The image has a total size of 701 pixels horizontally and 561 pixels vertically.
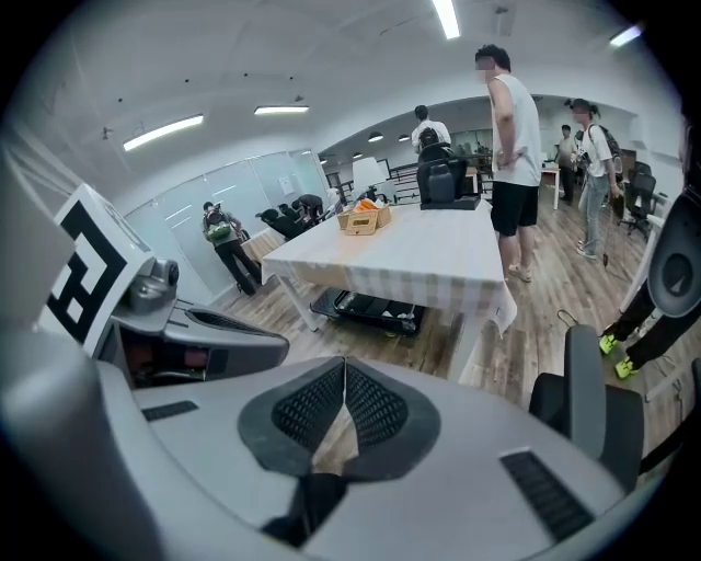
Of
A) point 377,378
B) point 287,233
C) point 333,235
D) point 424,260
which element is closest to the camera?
point 377,378

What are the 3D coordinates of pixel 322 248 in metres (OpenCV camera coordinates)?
(-0.125, -0.153, 0.789)

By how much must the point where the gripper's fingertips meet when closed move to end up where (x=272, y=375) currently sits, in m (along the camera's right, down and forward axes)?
(-0.032, -0.003, -0.032)

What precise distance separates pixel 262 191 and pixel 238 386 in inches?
174.47

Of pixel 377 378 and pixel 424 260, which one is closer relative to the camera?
pixel 377 378

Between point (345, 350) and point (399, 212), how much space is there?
1003mm

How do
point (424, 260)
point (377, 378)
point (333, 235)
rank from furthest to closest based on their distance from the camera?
point (333, 235), point (424, 260), point (377, 378)

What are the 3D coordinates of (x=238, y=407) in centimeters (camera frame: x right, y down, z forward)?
(-4.1, 4.7, 4.6)

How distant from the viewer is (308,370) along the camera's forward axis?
0.278 feet

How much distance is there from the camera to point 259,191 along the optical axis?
3338mm

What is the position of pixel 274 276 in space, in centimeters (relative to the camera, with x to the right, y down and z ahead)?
(-128.6, -5.4, 274.5)

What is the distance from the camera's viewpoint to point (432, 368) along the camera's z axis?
0.85m

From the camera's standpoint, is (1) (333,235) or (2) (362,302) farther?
(2) (362,302)

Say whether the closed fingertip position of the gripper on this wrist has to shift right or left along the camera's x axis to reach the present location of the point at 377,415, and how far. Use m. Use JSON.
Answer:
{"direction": "right", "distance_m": 0.021}

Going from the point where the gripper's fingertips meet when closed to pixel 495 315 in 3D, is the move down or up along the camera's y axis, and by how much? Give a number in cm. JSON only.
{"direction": "down", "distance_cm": 3.7}

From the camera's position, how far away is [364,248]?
2.088ft

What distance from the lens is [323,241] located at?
877 mm

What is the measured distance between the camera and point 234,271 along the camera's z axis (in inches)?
85.80

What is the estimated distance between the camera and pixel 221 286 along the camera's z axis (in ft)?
9.79

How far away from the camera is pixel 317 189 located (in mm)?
4561

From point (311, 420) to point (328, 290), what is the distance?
1.48 meters

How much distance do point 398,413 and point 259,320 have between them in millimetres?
2103

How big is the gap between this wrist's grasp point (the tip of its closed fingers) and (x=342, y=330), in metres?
1.27

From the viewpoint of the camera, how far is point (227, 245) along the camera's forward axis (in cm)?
197.0

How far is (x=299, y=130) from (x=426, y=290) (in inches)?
222.49

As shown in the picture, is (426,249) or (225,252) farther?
(225,252)

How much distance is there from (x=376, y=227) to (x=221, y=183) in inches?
150.64
